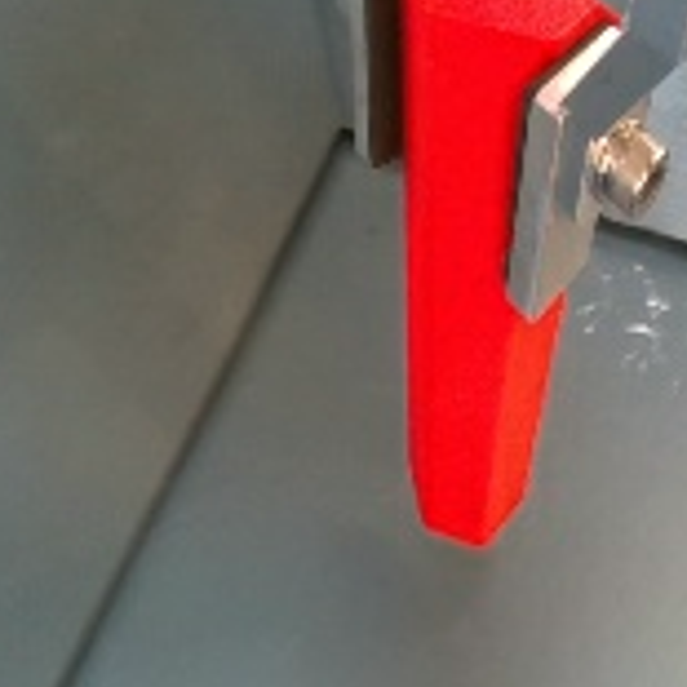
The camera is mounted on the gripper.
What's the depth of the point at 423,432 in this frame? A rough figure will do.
About 21 centimeters.

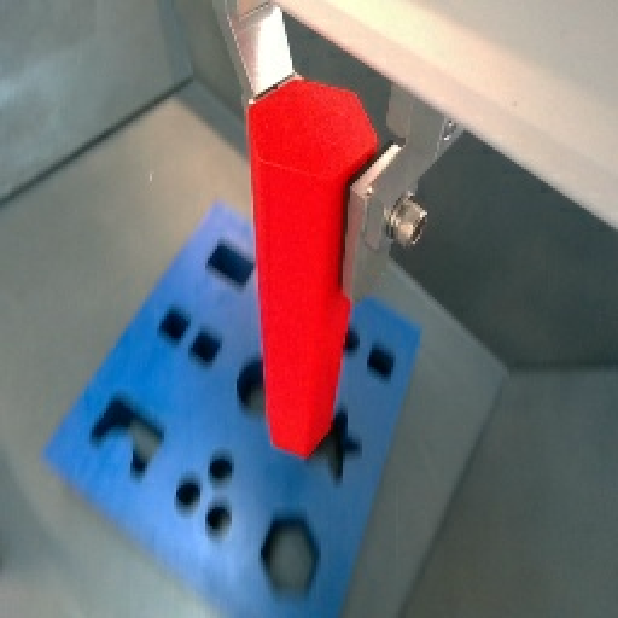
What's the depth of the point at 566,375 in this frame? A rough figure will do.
About 35 centimeters.

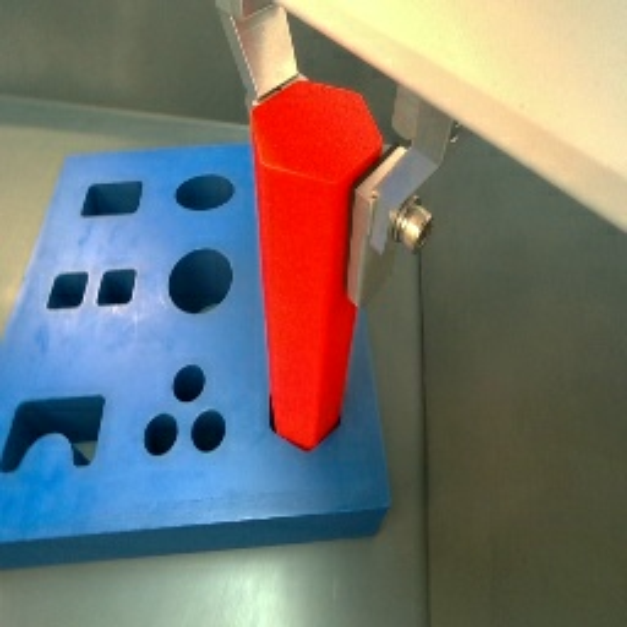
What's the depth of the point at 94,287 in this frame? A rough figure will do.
About 26 centimeters.

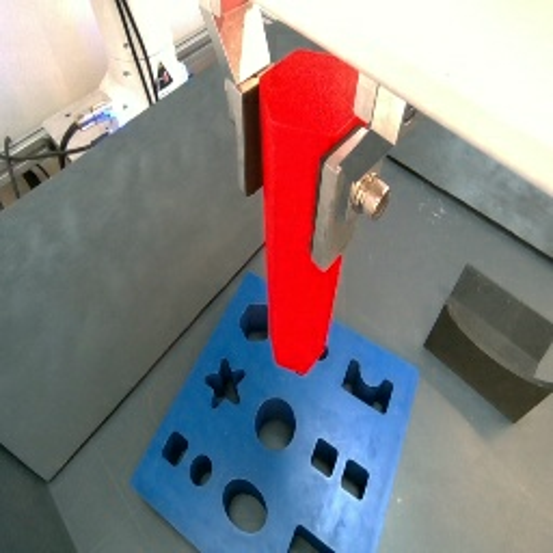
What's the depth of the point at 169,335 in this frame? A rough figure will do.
About 45 centimeters.

